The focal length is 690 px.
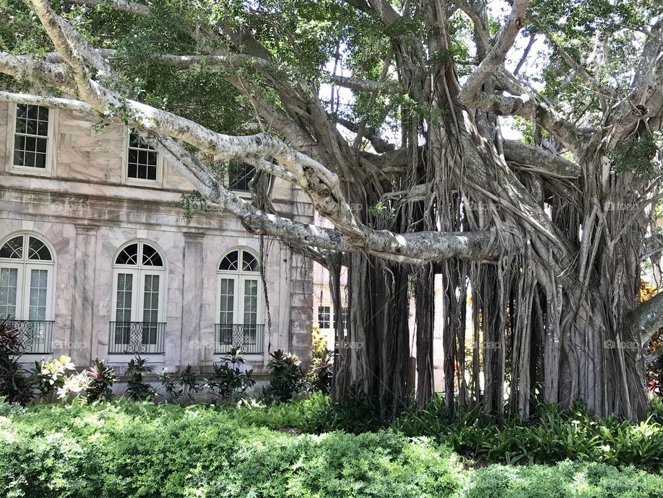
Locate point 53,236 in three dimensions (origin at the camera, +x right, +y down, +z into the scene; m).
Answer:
(-5.36, -0.23, 13.39)

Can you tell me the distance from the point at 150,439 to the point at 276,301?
930 cm

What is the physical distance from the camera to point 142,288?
14.2m

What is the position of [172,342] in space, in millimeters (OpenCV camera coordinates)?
(-3245, 1908, 14156)

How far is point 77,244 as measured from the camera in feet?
44.6

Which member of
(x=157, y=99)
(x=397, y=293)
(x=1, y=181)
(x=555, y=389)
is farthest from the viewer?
(x=1, y=181)

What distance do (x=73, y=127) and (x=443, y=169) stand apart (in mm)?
8149

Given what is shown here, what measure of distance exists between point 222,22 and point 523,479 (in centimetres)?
647

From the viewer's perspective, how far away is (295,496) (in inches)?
194

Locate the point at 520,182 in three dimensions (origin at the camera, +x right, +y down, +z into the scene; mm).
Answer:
(2516, -888, 9250)

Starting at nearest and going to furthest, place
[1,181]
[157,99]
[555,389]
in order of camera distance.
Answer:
[157,99]
[555,389]
[1,181]

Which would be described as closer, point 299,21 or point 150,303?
point 299,21

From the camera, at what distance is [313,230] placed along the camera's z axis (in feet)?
24.5

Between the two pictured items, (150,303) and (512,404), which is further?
(150,303)

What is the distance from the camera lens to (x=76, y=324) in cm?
1341

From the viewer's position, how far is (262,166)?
252 inches

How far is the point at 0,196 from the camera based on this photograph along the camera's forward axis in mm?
13023

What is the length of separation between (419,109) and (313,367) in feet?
23.9

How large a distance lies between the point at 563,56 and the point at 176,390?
947 centimetres

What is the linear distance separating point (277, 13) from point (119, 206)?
20.5 feet

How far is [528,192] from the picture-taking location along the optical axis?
910 cm

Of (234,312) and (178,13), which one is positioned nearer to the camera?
(178,13)

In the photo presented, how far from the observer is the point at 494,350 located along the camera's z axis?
8.95 meters
